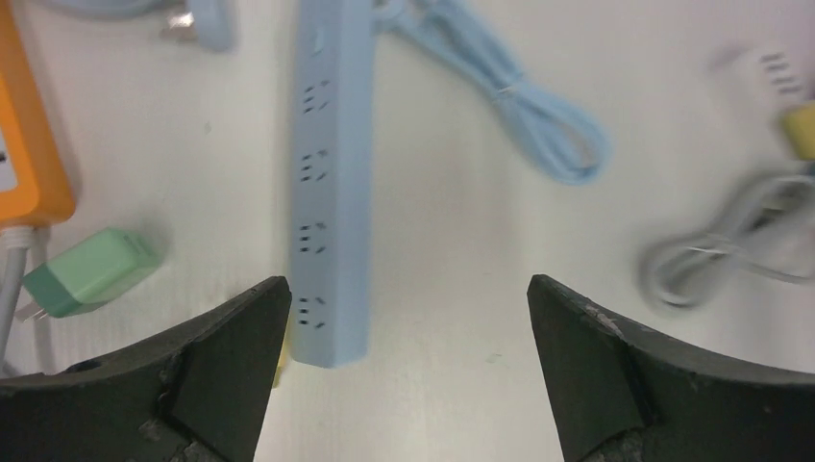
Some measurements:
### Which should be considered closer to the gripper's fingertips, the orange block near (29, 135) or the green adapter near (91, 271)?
green adapter

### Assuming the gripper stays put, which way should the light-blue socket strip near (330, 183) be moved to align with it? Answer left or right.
right

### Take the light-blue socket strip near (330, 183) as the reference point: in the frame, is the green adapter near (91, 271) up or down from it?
down

